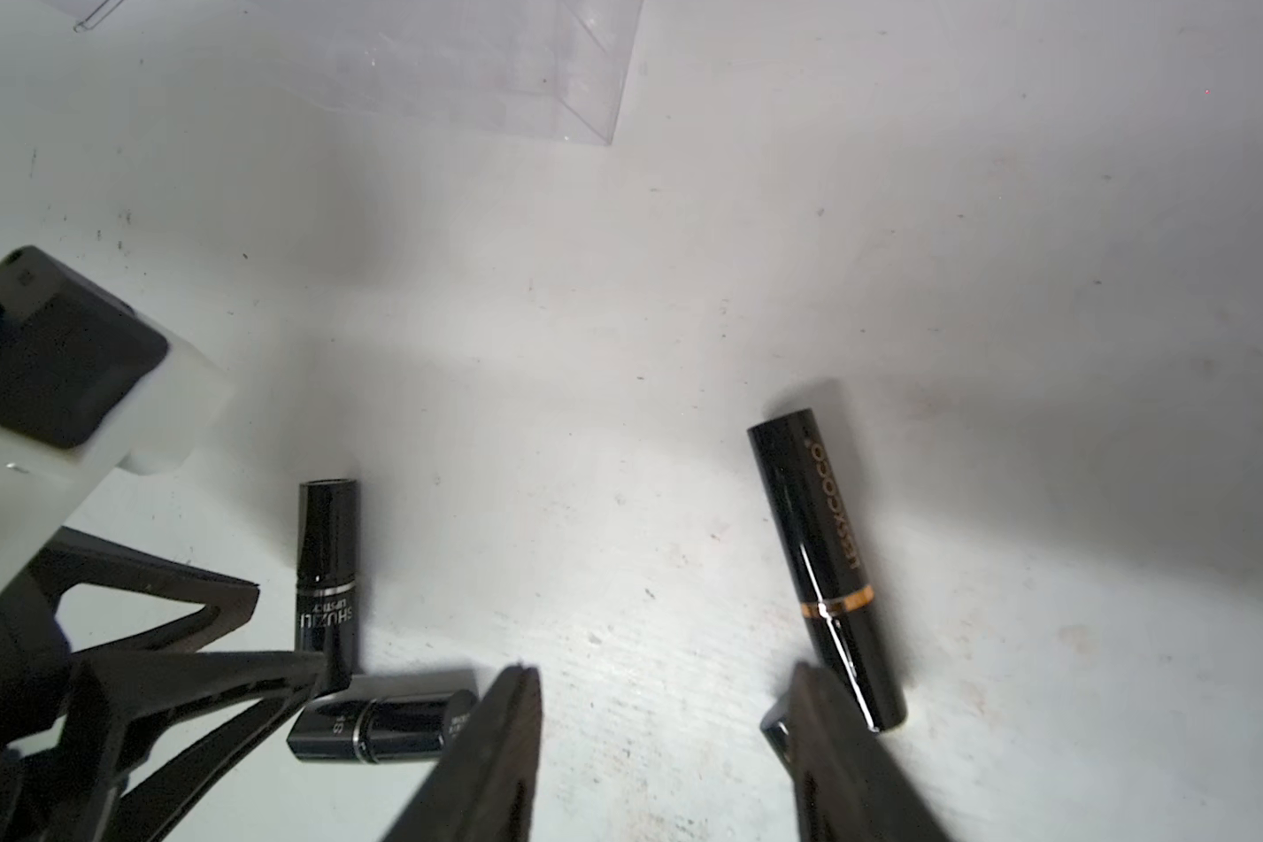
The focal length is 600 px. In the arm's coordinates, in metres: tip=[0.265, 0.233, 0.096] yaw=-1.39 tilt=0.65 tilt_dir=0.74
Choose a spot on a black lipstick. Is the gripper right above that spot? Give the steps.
Black lipstick: at (821, 549)
Spot straight below the gripper: (770, 561)
Offset right in the image ≈ 0.017 m
Offset up in the image ≈ 0.009 m
Image right, in the arm's axes = (cos(yaw), sin(yaw)) = (cos(-1.39), sin(-1.39)) = (0.180, -0.984)
Image up, in the arm's axes = (-sin(yaw), cos(yaw)) = (0.984, 0.180)
Move = offset right × image right + offset up × image up = 0.017 × (0.180, -0.984) + 0.009 × (0.984, 0.180) = (0.012, -0.015) m
New position = tip + move = (0.265, 0.233) + (0.012, -0.015) = (0.277, 0.218) m
Length of the move = √(0.012² + (-0.015)²) = 0.019 m
Lined up (within 0.02 m)? 0.019 < 0.02, so yes
